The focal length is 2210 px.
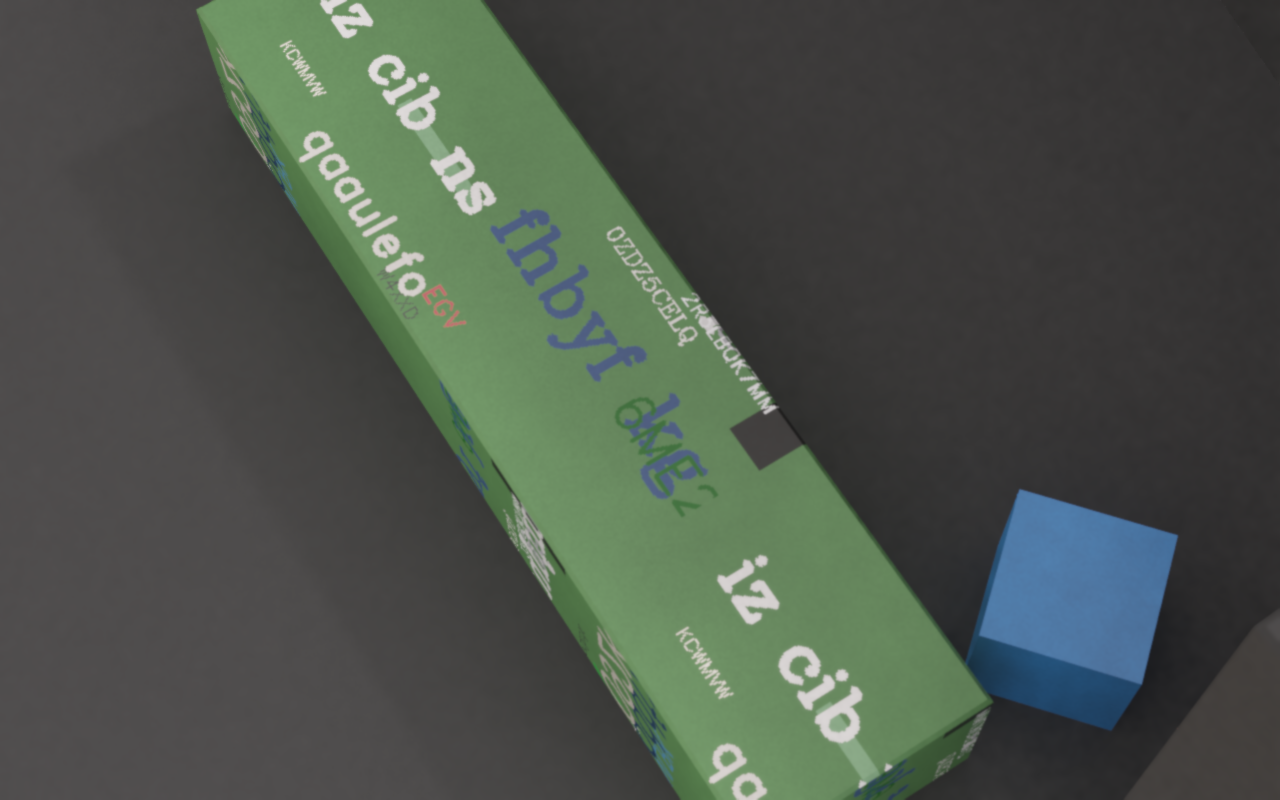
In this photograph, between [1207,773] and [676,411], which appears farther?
[676,411]

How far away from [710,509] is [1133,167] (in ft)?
0.435

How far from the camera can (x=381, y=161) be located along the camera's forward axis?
41.7 cm

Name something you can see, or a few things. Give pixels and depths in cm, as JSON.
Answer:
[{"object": "cube", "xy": [1070, 609], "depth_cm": 38.8}]

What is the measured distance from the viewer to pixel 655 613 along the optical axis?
14.95 inches

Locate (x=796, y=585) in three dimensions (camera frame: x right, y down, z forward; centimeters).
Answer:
(2.7, 3.2, 38.1)

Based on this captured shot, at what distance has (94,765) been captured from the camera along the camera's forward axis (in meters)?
0.408

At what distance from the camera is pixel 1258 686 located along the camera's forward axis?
0.257 metres

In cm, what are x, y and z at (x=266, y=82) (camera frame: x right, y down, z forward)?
(-7.2, -6.1, 42.5)

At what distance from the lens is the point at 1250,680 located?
0.848ft

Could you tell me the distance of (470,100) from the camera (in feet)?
1.387

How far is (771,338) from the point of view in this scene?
443 mm

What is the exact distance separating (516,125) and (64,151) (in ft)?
0.347

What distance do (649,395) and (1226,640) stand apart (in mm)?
119

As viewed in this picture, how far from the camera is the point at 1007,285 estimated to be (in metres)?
0.447

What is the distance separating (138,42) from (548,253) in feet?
0.400

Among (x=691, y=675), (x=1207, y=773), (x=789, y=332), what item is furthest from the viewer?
(x=789, y=332)

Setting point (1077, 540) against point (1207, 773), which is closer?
point (1207, 773)
